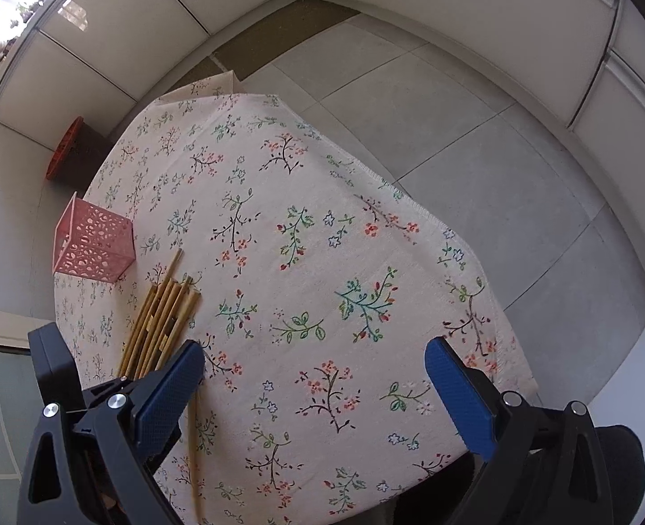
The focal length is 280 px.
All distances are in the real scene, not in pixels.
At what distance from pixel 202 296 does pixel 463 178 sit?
463 millimetres

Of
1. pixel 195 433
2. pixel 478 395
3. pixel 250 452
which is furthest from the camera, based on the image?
pixel 195 433

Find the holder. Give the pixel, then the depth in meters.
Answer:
(94, 243), 0.235 meters

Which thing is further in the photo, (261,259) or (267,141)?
(267,141)

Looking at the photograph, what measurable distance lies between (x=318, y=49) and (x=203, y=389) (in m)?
0.866

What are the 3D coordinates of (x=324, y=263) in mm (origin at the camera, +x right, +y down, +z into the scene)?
(2, 0, 209)

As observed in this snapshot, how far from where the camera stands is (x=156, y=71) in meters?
0.749

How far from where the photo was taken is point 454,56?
19.49 inches

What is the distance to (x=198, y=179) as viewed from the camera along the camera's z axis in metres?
0.279

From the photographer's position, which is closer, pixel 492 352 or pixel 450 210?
pixel 492 352

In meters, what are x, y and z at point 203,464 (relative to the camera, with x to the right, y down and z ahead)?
(-0.119, 0.205, 0.204)

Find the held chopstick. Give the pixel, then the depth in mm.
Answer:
(192, 445), 211 mm

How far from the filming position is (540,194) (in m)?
0.383

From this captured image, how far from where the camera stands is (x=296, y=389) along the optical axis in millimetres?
195

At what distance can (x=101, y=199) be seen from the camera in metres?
0.358

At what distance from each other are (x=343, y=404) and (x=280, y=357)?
61 millimetres

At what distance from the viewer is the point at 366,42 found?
590 mm

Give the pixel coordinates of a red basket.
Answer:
(68, 150)

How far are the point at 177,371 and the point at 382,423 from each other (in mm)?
148

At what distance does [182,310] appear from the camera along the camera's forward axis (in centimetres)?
24.6
